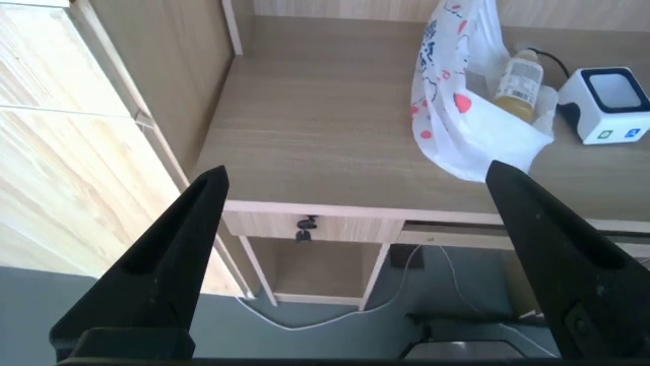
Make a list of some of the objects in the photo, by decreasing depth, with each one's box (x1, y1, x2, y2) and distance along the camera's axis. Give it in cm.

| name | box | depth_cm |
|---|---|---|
| wooden cabinet | [194, 0, 650, 308] | 54.2 |
| brown bottle | [493, 50, 543, 123] | 52.7 |
| white electronic device | [558, 67, 650, 144] | 51.5 |
| white plastic bag | [411, 0, 558, 182] | 45.7 |
| wooden cabinet | [0, 0, 259, 297] | 38.6 |

